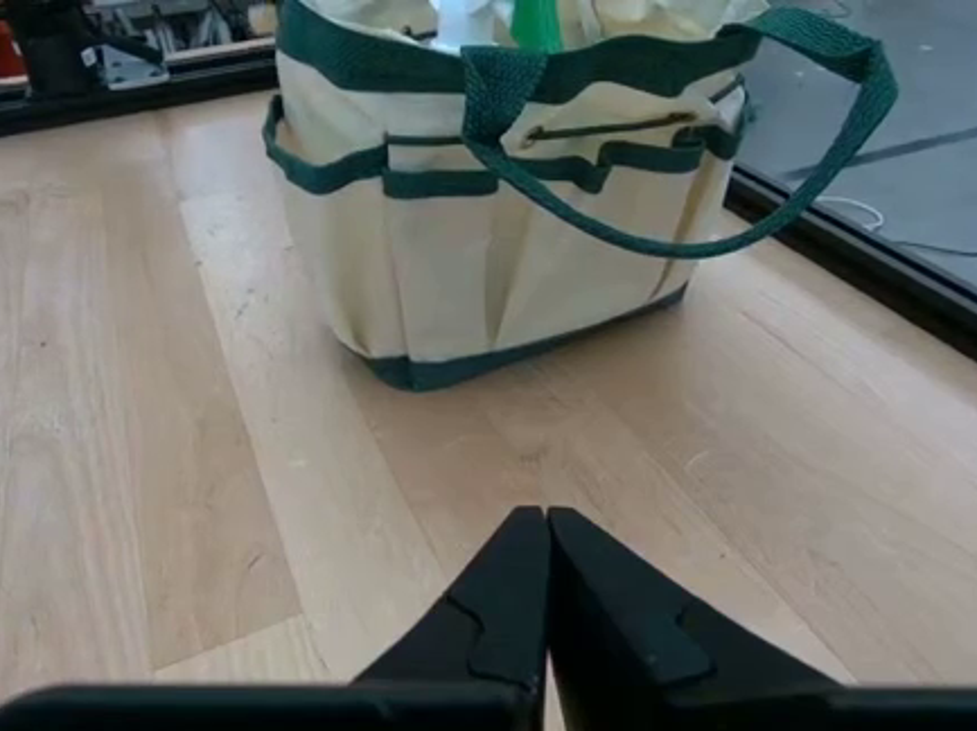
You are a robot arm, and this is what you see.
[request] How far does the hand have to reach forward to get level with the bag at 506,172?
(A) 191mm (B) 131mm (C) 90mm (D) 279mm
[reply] B
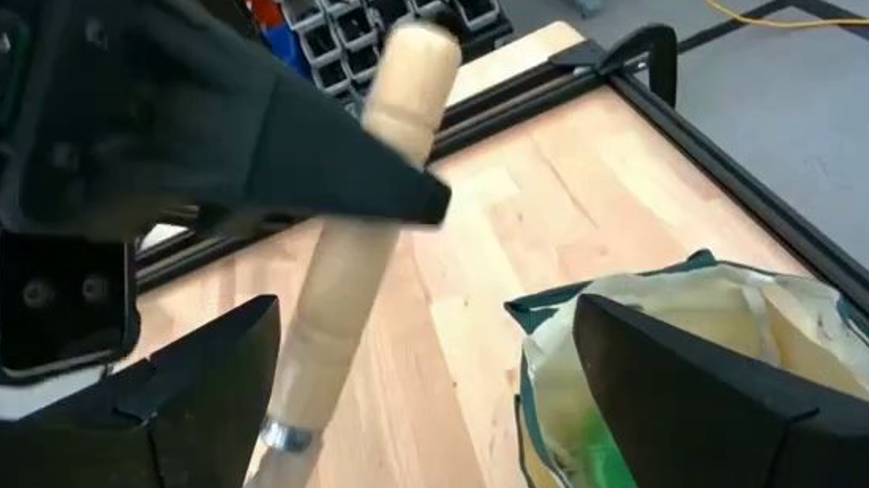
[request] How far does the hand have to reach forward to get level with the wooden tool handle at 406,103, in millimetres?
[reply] 14mm
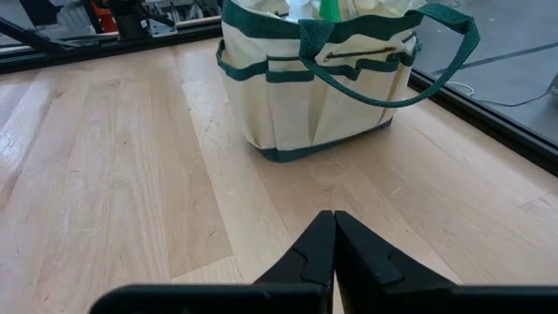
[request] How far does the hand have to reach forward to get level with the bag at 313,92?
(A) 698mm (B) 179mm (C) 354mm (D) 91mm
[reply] B
